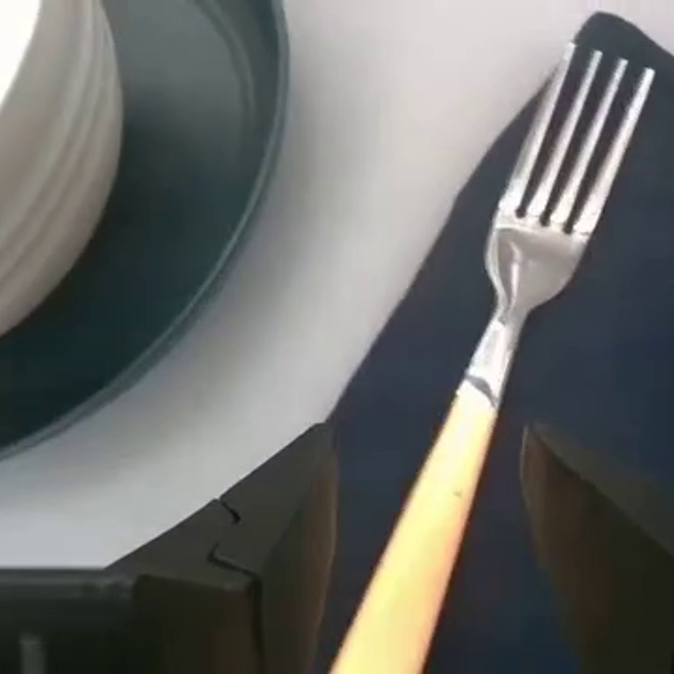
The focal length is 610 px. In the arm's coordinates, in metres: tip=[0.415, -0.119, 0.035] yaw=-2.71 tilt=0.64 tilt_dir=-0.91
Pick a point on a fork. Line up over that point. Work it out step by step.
Fork: pixel (495, 351)
Spot straight below the gripper: (443, 457)
Error right in the picture ≈ 0.013 m
Error up in the picture ≈ 0.026 m
Picture right, in the arm's axes = (cos(yaw), sin(yaw)) = (cos(-2.71), sin(-2.71)) = (-0.908, -0.418)
Picture up, in the arm's axes = (-sin(yaw), cos(yaw)) = (0.418, -0.908)
Move = error right × picture right + error up × picture up = 0.013 × (-0.908, -0.418) + 0.026 × (0.418, -0.908) = (-0.001, -0.029) m
New position = tip + move = (0.415, -0.119) + (-0.001, -0.029) = (0.414, -0.148) m
Distance to move = √((-0.001)² + (-0.029)²) = 0.029 m
Lined up before the move (within 0.02 m)? 0.029 ≥ 0.02, so no
